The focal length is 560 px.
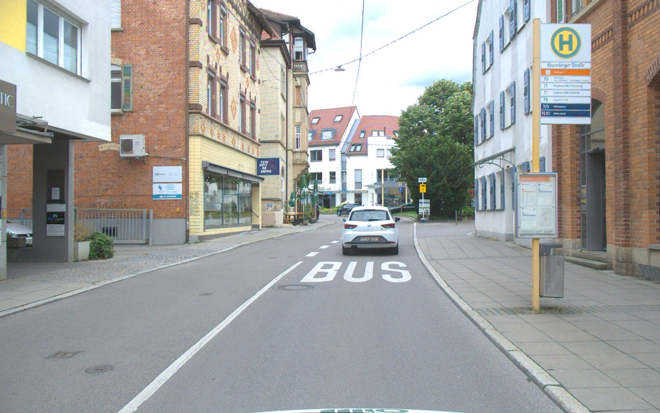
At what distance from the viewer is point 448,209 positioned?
44.3m

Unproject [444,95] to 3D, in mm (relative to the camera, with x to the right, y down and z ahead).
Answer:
(11629, -10937, 59206)

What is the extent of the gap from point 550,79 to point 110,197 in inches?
742

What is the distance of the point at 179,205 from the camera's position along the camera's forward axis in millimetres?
21994

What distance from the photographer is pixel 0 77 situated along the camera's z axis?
35.1 ft

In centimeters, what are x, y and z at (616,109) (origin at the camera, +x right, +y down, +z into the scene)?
(583, -185, 1151)

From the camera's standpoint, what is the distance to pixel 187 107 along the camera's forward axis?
72.1 ft

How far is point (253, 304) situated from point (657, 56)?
839 centimetres

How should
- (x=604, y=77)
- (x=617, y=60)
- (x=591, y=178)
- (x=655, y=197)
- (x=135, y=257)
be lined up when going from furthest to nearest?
1. (x=135, y=257)
2. (x=591, y=178)
3. (x=604, y=77)
4. (x=617, y=60)
5. (x=655, y=197)

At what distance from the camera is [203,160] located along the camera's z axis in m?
22.1

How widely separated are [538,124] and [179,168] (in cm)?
1687

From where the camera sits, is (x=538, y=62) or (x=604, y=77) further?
(x=604, y=77)

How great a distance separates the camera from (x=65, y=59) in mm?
13261

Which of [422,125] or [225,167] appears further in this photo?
[422,125]

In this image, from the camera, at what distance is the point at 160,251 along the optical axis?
61.9 feet

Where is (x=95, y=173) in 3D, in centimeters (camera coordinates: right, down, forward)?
(-965, -113, 2234)

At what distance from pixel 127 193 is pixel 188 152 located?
3.00 m

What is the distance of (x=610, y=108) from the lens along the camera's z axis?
39.3 feet

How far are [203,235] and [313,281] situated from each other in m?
11.8

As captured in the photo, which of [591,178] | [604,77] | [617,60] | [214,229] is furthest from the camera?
[214,229]

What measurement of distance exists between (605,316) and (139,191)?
61.9 ft

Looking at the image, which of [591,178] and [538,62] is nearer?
[538,62]

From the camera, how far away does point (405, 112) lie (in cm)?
5831
